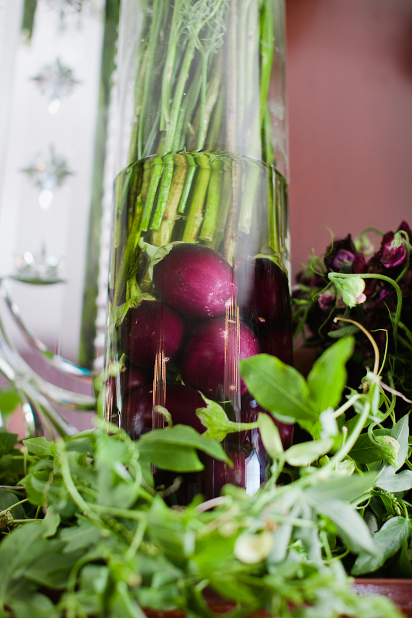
2 cm of clearance, enough for the purple eggplant at (195, 280)? no
I'd like the real length of the green foliage at (330, 374), please. I need it in centimetres. 4.6 cm
What depth does the camera see the green leaf at (184, 440) at, in centimetres? 36.8 cm
